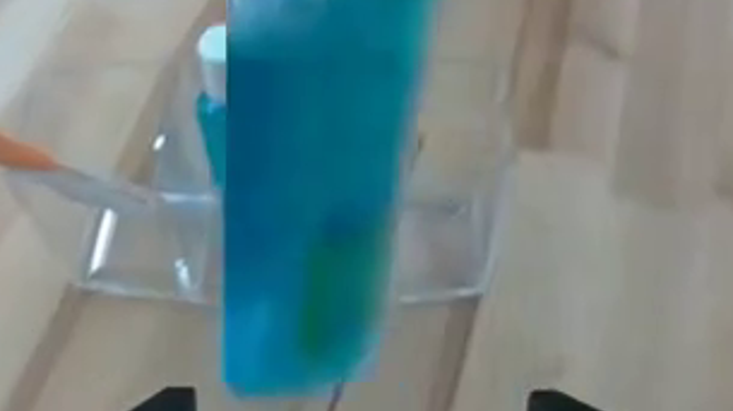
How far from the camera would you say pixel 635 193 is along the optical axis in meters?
0.363

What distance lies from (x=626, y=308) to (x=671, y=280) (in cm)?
2.5

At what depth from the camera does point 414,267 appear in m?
0.340

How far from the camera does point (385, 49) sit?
97 mm

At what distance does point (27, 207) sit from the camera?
1.199 ft

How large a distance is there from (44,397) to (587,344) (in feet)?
0.728

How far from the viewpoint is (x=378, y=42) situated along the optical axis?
0.317 feet

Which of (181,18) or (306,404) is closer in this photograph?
(306,404)

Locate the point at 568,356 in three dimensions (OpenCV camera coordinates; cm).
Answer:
(7.9, 6.0, 31.3)

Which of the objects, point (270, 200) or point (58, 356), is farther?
point (58, 356)

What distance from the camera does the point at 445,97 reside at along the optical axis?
40.3 cm

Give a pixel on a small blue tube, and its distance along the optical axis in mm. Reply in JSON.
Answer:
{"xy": [320, 157], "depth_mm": 101}

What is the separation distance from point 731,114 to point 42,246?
0.331 metres

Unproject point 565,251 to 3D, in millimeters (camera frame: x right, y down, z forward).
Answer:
(85, 20, 344)

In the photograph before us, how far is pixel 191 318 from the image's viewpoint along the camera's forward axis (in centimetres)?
32.6

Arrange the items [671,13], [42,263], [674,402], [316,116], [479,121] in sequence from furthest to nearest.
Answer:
[671,13], [479,121], [42,263], [674,402], [316,116]

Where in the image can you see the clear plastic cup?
[441,227]

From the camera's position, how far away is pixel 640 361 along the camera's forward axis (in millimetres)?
311

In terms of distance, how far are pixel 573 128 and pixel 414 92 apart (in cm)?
29.9
